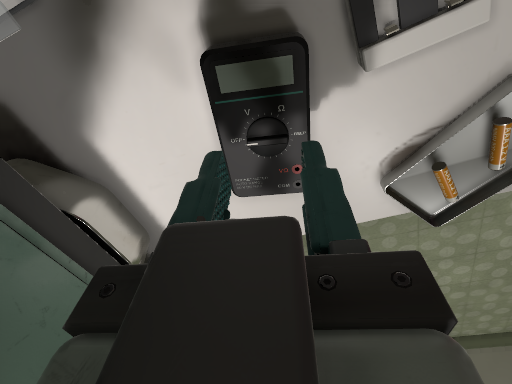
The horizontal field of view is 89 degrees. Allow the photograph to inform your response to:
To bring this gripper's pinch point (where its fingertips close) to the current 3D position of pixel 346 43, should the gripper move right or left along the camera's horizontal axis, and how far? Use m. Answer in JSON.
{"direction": "right", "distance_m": 0.055}

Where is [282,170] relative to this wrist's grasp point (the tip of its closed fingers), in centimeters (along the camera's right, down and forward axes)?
(1.6, -0.2, 5.1)

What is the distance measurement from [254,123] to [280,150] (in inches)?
1.11

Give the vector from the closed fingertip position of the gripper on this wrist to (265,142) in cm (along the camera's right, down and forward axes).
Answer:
(0.2, -1.9, 2.7)

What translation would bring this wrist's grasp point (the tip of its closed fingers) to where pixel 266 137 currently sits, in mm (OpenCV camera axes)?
(2, -23, 27)

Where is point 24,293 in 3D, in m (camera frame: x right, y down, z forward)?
(-0.149, 0.065, 0.167)

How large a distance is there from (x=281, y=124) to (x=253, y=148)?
0.028 m

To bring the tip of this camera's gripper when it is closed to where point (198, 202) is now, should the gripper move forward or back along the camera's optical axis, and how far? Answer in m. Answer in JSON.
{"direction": "back", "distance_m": 0.042}

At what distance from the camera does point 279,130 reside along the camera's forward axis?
18.4cm

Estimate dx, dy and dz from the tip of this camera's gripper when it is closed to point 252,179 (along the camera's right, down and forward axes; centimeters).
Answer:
(-0.8, 0.5, 5.9)

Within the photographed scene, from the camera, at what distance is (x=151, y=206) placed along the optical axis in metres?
0.275

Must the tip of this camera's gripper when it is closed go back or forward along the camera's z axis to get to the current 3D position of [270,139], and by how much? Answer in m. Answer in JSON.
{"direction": "forward", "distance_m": 0.025}

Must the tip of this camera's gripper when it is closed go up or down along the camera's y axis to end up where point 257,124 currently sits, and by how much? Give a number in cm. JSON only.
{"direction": "up", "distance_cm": 3.1}

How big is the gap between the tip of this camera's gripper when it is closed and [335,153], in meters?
0.093

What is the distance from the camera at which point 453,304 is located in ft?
5.571

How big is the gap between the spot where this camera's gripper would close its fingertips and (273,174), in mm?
55

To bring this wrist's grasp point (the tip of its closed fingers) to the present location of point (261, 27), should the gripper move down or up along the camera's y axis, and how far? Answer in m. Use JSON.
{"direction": "up", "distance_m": 0.091}

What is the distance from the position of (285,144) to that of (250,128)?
0.092 ft

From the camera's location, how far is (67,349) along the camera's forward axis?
0.062 meters

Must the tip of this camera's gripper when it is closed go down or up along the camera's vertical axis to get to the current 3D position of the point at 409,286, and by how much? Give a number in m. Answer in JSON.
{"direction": "down", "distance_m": 0.038}
